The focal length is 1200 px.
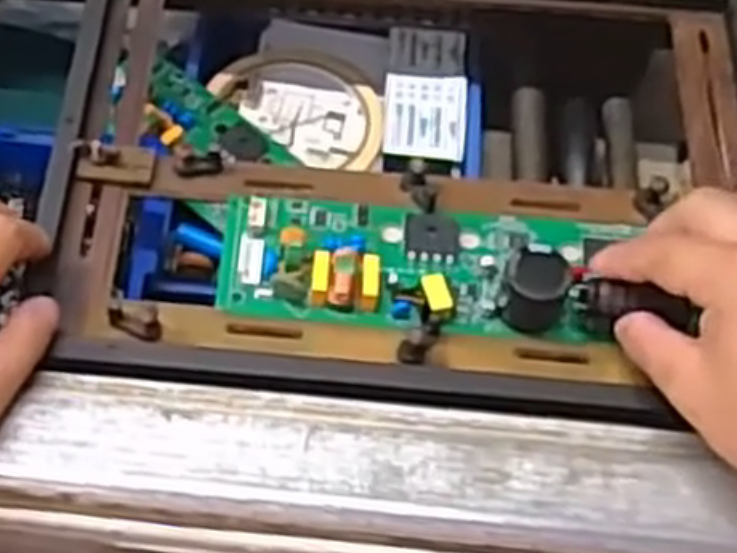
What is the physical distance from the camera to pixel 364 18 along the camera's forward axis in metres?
0.609

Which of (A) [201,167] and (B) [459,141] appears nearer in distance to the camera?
(A) [201,167]

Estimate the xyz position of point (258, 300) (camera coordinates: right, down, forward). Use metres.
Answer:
(-0.043, 0.009, 0.466)

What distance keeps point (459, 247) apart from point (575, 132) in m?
0.139

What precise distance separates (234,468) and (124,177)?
14.2 cm

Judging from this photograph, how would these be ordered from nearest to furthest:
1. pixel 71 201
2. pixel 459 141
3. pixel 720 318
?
pixel 720 318, pixel 71 201, pixel 459 141

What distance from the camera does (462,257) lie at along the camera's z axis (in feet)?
1.591

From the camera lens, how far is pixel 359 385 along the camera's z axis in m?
0.451

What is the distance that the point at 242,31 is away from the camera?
66.2 centimetres

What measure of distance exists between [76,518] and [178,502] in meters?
0.037

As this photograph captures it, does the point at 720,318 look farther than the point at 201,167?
No

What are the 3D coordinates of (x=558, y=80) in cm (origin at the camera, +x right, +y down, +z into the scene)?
(10.0, -10.6, 65.9)

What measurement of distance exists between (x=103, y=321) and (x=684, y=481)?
217 mm

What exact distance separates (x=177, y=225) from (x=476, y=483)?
0.722ft

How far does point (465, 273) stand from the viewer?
0.479 metres

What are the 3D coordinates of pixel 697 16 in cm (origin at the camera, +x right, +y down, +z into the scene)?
(15.0, -12.1, 57.2)

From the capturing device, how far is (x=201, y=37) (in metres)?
0.633

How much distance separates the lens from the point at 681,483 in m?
0.429

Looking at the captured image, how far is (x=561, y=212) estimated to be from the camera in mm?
501

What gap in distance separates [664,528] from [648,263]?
90mm

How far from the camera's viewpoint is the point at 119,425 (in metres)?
0.421

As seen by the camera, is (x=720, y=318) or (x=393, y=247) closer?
(x=720, y=318)

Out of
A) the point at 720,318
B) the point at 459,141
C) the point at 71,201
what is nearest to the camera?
the point at 720,318
